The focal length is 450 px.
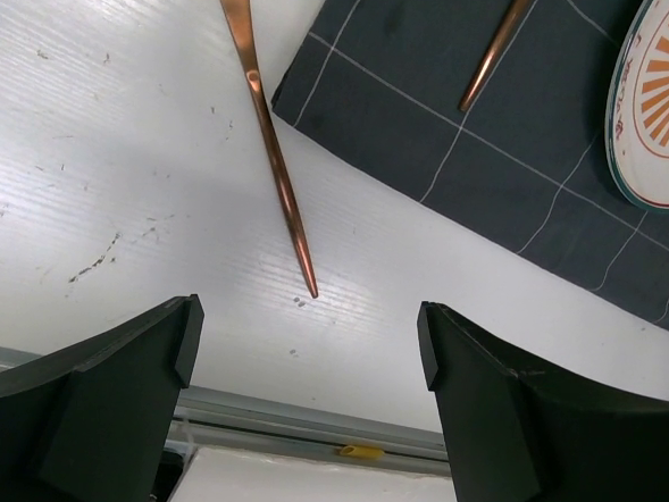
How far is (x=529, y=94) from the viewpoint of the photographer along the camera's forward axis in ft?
0.909

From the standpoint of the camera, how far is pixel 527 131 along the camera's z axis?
288mm

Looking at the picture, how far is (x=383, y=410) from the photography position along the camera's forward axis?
0.367 metres

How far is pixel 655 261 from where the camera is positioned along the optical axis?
38.4 cm

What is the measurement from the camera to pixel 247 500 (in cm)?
35.3

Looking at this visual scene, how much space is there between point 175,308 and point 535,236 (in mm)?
275

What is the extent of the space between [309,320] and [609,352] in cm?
31.2

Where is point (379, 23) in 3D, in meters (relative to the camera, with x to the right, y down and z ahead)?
(0.023, -0.116, 0.230)

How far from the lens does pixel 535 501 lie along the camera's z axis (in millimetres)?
72

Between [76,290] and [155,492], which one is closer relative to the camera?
[76,290]

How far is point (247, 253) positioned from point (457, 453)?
18.2 centimetres

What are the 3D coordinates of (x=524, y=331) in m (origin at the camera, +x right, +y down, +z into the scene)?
(0.159, 0.067, 0.375)

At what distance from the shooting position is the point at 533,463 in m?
0.072

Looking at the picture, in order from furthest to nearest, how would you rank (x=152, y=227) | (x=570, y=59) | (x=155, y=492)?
(x=155, y=492) > (x=570, y=59) > (x=152, y=227)

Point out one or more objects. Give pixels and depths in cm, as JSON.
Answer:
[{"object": "white desk", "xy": [75, 153], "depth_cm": 21.6}]

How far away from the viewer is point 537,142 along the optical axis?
11.55 inches

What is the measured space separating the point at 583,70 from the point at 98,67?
27.7 cm
